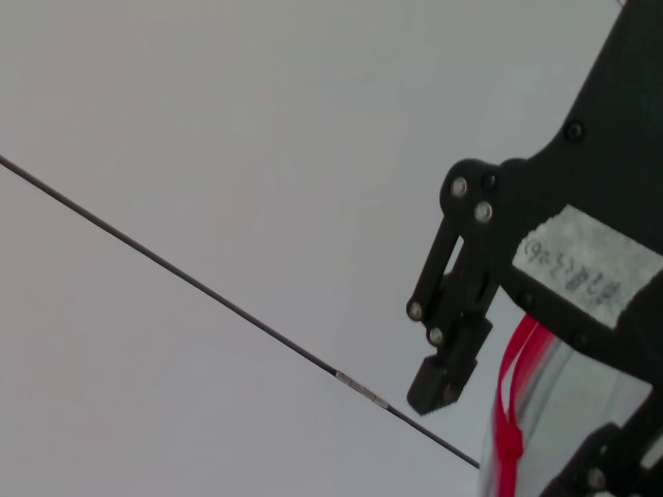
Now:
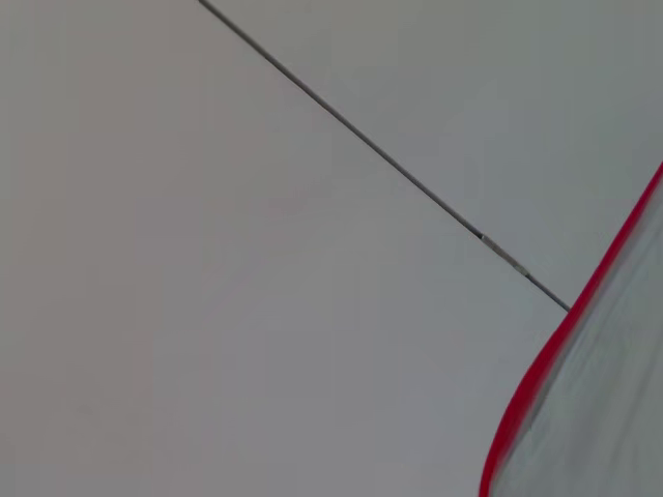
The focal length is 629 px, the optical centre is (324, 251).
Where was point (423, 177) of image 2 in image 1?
[265, 318]
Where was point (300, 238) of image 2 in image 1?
[128, 404]
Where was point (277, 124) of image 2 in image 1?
[91, 279]
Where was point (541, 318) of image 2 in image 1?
[408, 451]
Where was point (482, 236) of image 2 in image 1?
[336, 373]
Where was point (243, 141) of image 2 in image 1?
[51, 302]
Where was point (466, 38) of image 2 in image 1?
[296, 172]
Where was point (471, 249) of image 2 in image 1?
[326, 387]
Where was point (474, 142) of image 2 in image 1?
[317, 275]
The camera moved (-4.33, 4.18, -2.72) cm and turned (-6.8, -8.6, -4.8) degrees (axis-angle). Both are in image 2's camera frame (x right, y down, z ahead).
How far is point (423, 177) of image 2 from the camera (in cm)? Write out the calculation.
Match in image 1: (265, 318)
Lens distortion: small
Without the rotation = (265, 318) rotated by (6.8, 8.6, 4.8) degrees = (357, 242)
Disparity in x = 357 - 423 = -66 px
Pixels from centre = 357 - 324 = 33 px
Depth = (focal length * move right - pixels from centre * move ahead) / disparity = (629 * (-4.33) - 33 * (-2.72)) / (-66) = (-2723.57 - (-89.76)) / (-66) = -2633.81 / (-66) = 39.9 cm
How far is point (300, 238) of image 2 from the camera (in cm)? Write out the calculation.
Match in image 1: (128, 404)
Lens distortion: small
Without the rotation = (128, 404) rotated by (6.8, 8.6, 4.8) degrees = (222, 311)
Disparity in x = 222 - 300 = -78 px
Pixels from centre = 222 - 324 = -102 px
Depth = (focal length * move right - pixels from centre * move ahead) / disparity = (629 * (-4.33) - (-102) * (-2.72)) / (-78) = (-2723.57 - 277.44) / (-78) = -3001.01 / (-78) = 38.5 cm
